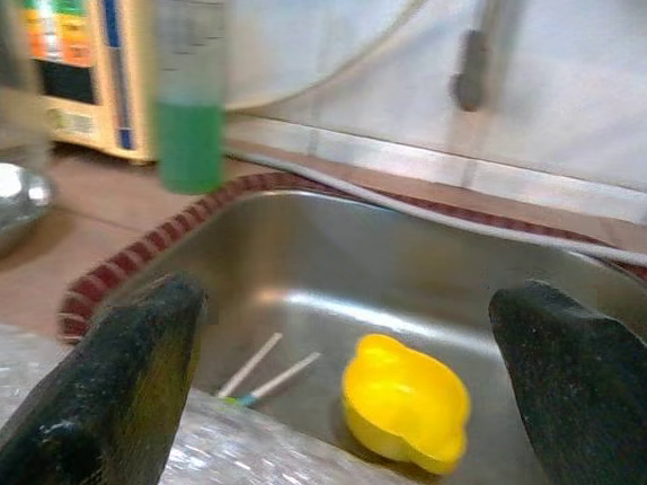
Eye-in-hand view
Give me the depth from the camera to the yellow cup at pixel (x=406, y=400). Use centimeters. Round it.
about 39 centimeters
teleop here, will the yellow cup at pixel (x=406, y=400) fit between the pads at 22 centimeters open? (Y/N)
Y
